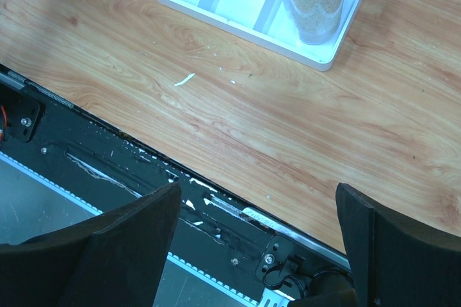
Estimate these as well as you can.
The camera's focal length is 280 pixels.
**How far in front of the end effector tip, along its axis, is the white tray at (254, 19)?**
28.7 centimeters

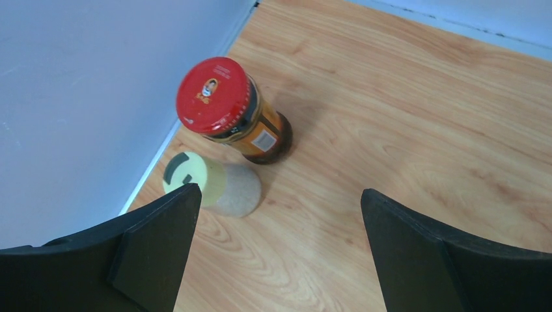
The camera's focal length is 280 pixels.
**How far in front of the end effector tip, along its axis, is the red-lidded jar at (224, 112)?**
8.4 centimeters

